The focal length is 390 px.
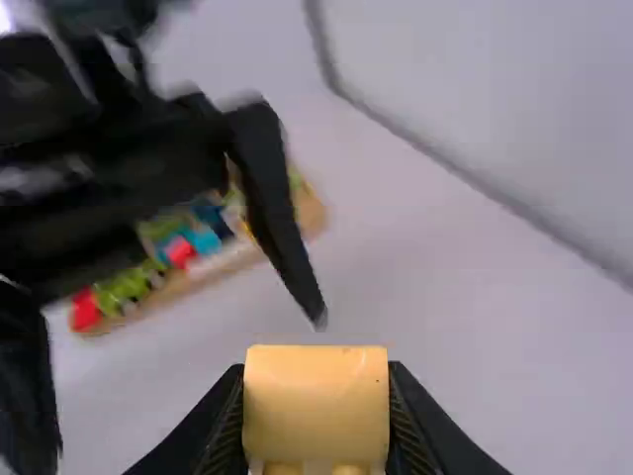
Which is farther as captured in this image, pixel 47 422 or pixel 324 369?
pixel 47 422

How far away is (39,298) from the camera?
15.2 centimetres

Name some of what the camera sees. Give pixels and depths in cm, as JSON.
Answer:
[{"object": "yellow block", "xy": [315, 406], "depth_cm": 8.2}]

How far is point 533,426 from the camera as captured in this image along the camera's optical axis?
1.016 ft

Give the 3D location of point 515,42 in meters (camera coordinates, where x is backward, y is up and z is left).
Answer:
(-0.394, 0.205, -0.203)

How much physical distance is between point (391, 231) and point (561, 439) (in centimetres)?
29.1

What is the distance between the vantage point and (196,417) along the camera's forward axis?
0.066 m

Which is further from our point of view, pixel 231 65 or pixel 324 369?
pixel 231 65

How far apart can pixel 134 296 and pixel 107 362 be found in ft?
0.281

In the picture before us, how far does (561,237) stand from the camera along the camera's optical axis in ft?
1.475

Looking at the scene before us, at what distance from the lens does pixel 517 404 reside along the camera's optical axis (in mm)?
325

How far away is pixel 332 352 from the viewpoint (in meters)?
0.088

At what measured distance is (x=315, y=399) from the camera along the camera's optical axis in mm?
82

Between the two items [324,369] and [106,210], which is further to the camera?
[106,210]

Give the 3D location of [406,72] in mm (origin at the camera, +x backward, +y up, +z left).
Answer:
(-621, 272, -142)

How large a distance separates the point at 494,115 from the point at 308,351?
477 millimetres

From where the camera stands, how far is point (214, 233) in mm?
527

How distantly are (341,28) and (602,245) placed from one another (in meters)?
0.624
